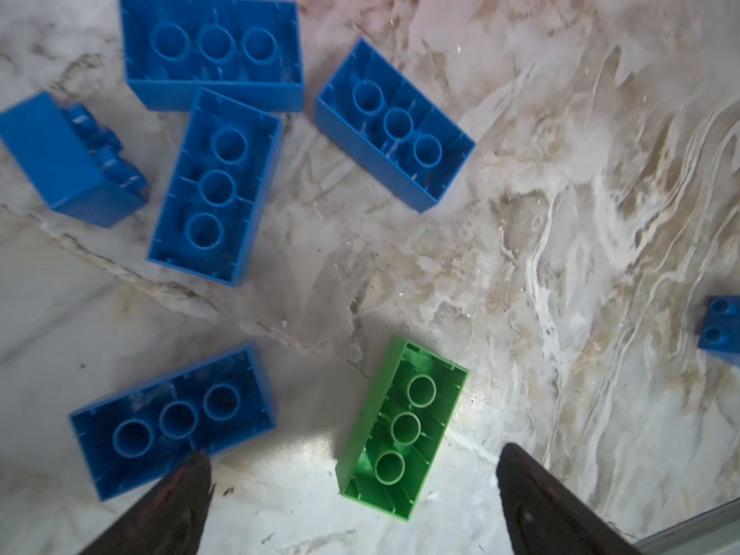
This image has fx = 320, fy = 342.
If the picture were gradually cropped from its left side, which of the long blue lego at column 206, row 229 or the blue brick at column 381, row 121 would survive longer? The blue brick
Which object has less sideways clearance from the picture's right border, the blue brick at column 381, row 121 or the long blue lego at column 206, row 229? The blue brick
